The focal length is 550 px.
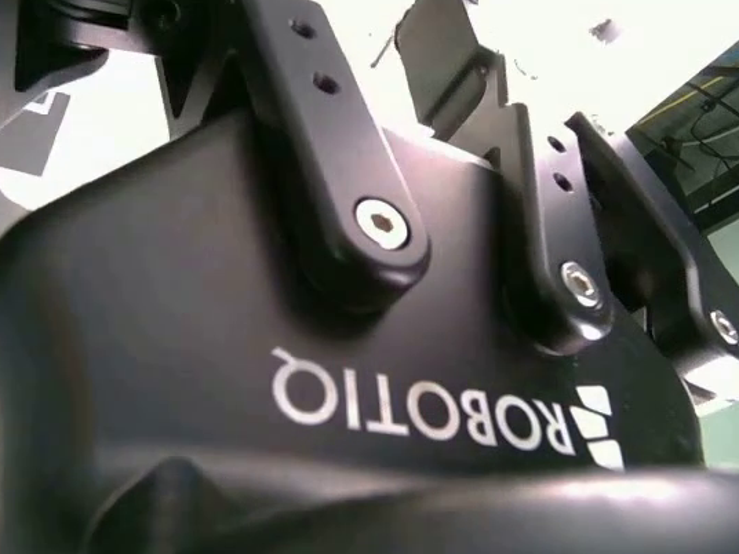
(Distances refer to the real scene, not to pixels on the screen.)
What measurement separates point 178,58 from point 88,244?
7.2 cm

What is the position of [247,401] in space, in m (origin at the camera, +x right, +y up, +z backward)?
(-0.014, -0.014, -0.061)

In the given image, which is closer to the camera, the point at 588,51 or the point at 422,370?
the point at 422,370

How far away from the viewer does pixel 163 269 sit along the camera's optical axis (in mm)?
65

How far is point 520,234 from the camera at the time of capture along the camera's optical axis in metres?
0.093

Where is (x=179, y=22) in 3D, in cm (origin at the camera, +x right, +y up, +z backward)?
(-4.0, 5.4, -11.4)

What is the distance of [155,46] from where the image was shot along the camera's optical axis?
0.116 m

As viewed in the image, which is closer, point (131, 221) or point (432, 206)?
point (131, 221)

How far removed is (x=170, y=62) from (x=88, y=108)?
105 millimetres

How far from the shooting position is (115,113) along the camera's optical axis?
204 mm

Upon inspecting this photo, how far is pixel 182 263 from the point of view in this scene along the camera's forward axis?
67 millimetres

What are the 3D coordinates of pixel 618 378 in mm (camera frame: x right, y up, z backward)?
(42, -17, -93)

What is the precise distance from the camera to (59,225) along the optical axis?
0.063 metres

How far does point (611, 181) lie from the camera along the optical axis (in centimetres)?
13.0

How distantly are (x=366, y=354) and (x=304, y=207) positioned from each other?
22 mm

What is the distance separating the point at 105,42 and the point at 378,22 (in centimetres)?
8.8

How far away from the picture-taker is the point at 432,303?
81 mm

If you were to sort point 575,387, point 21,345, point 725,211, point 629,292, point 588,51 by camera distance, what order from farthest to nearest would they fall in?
point 725,211 → point 588,51 → point 629,292 → point 575,387 → point 21,345

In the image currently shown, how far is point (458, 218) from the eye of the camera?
0.311ft

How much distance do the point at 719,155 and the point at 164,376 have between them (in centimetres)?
157.5

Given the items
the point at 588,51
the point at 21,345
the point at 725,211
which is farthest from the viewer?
the point at 725,211

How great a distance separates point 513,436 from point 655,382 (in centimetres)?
3.8

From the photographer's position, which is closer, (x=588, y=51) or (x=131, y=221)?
(x=131, y=221)
